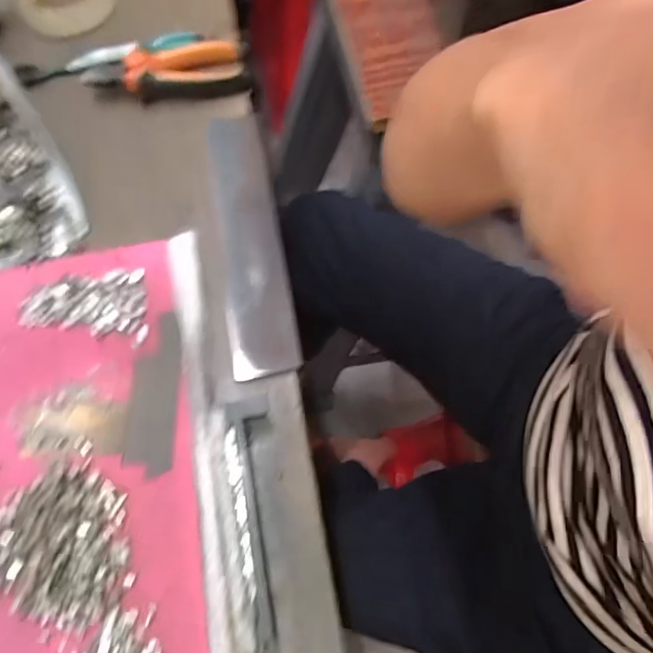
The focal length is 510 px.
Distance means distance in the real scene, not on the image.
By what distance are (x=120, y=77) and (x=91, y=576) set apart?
0.427 metres

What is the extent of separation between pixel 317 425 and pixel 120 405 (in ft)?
2.330

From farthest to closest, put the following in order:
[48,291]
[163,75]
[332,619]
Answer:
[163,75] → [48,291] → [332,619]

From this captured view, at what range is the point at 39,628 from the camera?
0.958 ft

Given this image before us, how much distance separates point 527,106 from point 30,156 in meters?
0.432

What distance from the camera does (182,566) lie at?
12.35 inches

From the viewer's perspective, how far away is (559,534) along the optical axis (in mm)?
395

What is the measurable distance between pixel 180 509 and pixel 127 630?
0.247 ft

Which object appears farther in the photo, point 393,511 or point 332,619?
point 393,511

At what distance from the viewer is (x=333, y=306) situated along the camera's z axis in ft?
1.938

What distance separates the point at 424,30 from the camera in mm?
574

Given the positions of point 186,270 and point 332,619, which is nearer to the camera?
point 332,619

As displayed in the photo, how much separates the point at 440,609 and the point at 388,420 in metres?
0.575

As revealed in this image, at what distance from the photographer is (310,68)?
0.789 meters

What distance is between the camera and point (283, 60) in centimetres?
135.8

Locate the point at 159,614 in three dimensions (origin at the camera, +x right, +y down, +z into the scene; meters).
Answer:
(-0.102, 0.177, 0.299)

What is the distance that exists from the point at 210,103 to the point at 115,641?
446mm

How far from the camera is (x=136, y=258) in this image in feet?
1.319

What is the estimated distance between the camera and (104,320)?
377mm

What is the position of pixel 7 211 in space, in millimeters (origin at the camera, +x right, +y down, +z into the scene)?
(-251, -90, 394)

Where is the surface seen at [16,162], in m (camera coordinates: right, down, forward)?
(-0.257, -0.135, 0.419)

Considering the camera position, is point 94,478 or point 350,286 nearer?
point 94,478

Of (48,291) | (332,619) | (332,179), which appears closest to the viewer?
(332,619)
